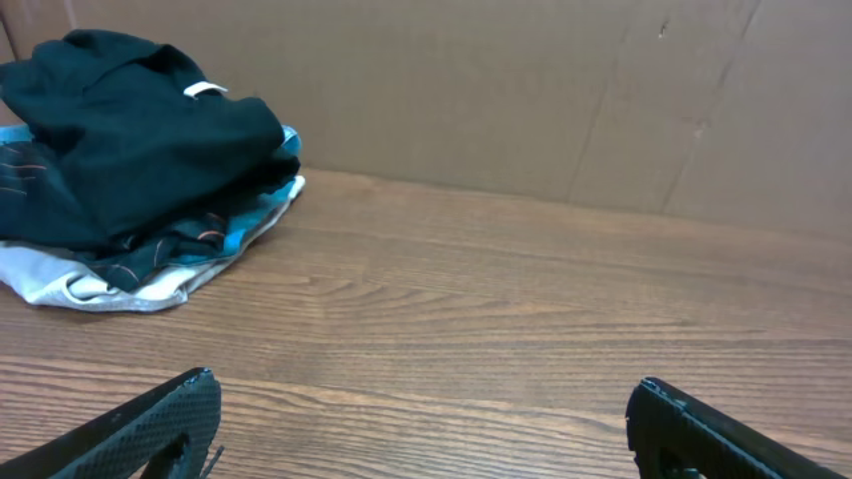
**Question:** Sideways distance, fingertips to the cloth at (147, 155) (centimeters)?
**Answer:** Left 20.0 centimeters.

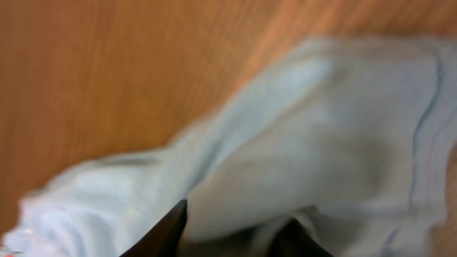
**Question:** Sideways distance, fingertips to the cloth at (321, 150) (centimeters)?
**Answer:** Right 4.2 centimeters.

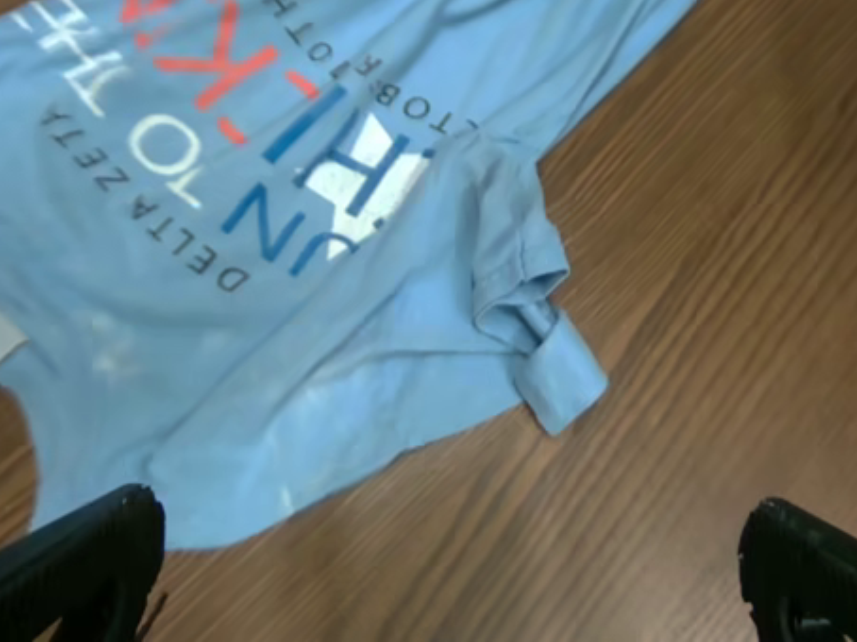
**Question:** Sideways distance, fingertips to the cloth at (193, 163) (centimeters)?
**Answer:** Left 14.3 centimeters.

